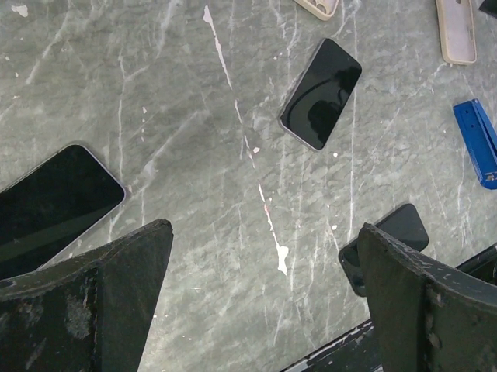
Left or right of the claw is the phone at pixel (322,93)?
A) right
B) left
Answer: A
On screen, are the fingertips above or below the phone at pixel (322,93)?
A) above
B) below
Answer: B
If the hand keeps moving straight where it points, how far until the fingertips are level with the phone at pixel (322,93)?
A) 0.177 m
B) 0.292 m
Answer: B
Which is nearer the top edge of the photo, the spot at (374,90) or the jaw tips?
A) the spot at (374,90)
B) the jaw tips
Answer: A
